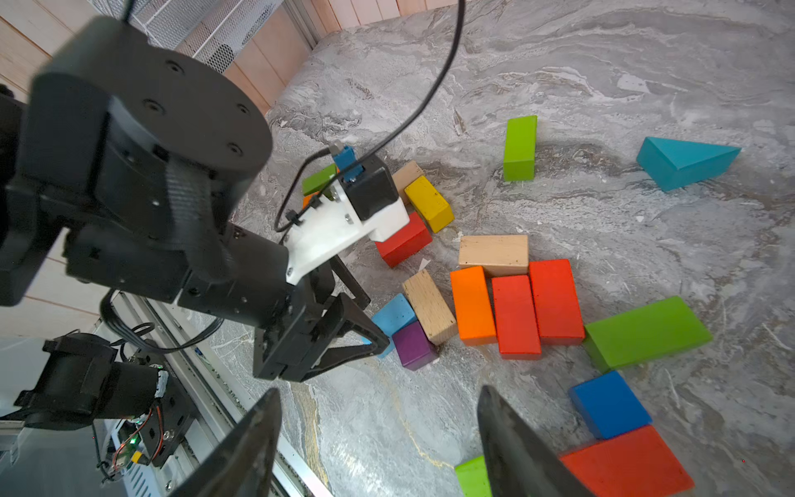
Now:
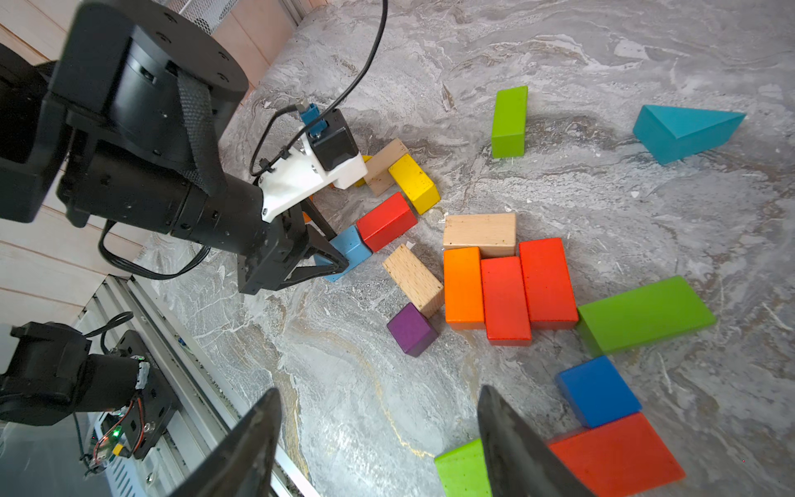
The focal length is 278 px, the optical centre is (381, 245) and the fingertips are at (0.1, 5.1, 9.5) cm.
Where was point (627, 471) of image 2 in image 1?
[639, 481]
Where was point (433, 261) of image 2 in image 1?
[448, 278]
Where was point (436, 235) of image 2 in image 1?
[450, 252]
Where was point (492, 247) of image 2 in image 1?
[506, 267]
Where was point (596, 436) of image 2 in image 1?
[608, 448]
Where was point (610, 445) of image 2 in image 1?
[623, 456]
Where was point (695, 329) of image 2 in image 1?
[695, 345]
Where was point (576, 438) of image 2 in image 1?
[590, 449]
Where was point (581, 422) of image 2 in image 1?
[594, 434]
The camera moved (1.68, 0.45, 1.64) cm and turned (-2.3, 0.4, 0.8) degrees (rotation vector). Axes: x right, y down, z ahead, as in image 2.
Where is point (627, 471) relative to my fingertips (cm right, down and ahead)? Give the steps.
In image 1: (639, 481)
Lens distortion: small, but non-square pixels can throw off triangulation
Estimated depth ~ 15.1 cm
Right of the camera ~ 13.4 cm
Down from the camera ~ 11.5 cm
Offset = (right, down, depth) - fingertips = (13.4, 11.5, 15.1) - (0.1, 5.1, 9.5) = (13.3, 6.4, 5.6) cm
Would the fingertips close on that exact spot? no
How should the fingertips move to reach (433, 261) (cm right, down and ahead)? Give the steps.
In image 1: (448, 278)
Lens distortion: small
With the camera's turn undone = (448, 278) rotated by (2.3, -0.4, -0.8) degrees = (446, 266)
Shift in x = 446 - 433 = 13 px
Pixels from centre = 446 - 381 = 65 px
Depth = (focal length * move right - pixels from centre * move ahead) / shift = (278 * 1.68 - 65 * 1.64) / 13 = (467.04 - 106.6) / 13 = 360.44 / 13 = 27.7 cm
Right of the camera = (x - centre x) * depth / focal length = (433 - 381) * 27.7 / 278 = 5.2 cm
Down from the camera = (y - centre y) * depth / focal length = (261 - 245) * 27.7 / 278 = 1.6 cm
Offset = (right, down, depth) - fingertips = (5.2, 1.6, 27.7) - (0.1, 5.1, 9.5) = (5.1, -3.5, 18.2) cm
Would the fingertips close on that exact spot? no
